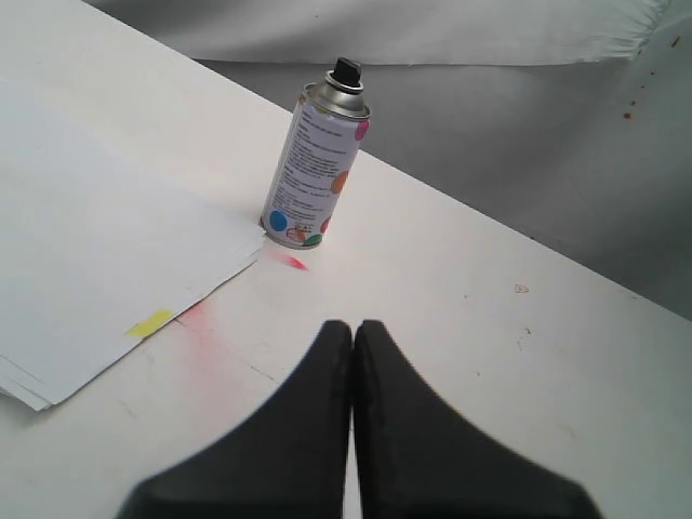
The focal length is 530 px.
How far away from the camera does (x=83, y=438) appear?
0.276m

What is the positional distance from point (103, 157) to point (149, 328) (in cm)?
21.5

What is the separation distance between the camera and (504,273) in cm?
57.4

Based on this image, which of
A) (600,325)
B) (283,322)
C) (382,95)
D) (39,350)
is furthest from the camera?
(382,95)

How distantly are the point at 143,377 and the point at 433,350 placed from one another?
8.62 inches

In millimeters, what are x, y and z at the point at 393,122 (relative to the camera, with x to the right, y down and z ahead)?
(90, -214, 995)

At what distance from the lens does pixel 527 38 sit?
0.842 metres

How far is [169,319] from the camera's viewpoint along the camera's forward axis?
0.358 m

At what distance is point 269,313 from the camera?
0.397 m

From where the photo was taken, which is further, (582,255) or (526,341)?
(582,255)

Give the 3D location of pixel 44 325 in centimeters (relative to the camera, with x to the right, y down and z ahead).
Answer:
(-17.8, 5.3, 32.0)

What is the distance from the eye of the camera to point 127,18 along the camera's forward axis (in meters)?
1.082

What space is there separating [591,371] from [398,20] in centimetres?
66.0

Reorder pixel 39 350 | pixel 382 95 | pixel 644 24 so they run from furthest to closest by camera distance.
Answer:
pixel 382 95 > pixel 644 24 > pixel 39 350

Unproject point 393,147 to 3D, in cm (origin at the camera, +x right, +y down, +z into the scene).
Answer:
(9.2, -17.2, 101.7)

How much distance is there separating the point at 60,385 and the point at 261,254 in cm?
19.1

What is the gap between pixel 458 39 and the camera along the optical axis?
2.898 ft

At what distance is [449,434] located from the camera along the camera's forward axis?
7.6 centimetres

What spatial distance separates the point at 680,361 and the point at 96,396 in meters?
0.543

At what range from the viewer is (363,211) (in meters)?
0.580

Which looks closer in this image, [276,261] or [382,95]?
[276,261]

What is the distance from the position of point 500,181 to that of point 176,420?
0.808 meters
